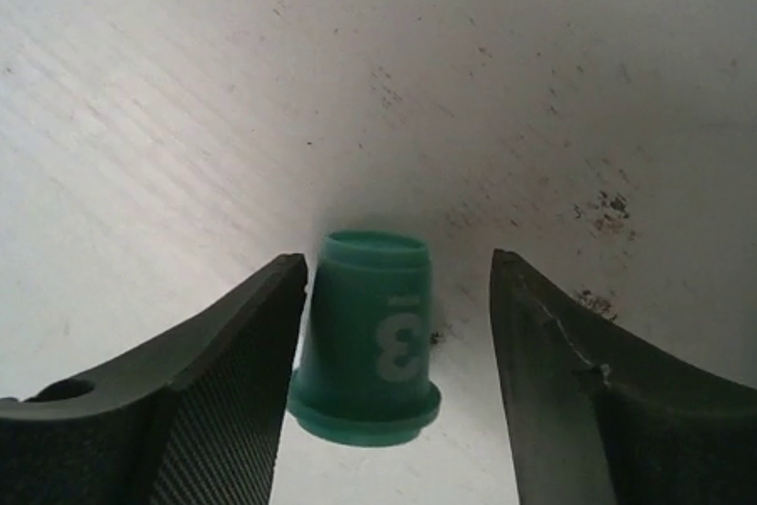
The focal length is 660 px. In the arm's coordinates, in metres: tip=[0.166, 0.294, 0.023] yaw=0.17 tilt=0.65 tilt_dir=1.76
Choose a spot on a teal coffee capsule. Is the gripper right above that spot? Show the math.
Teal coffee capsule: pixel (368, 343)
Where the gripper would land: (372, 273)
Error right in the picture ≈ 0.000 m
Error up in the picture ≈ -0.009 m
Picture right, in the arm's axes = (cos(yaw), sin(yaw)) = (cos(0.17), sin(0.17)) = (0.986, 0.169)
Picture up, in the arm's axes = (-sin(yaw), cos(yaw)) = (-0.169, 0.986)
Move = error right * picture right + error up * picture up = 0.000 * (0.986, 0.169) + (-0.009) * (-0.169, 0.986) = (0.002, -0.009) m
Goal = tip + move = (0.166, 0.294) + (0.002, -0.009) = (0.168, 0.285) m
Distance to move = sqrt(0.002^2 + (-0.009)^2) = 0.009 m
Lined up (within 0.02 m)? 0.009 < 0.02, so yes
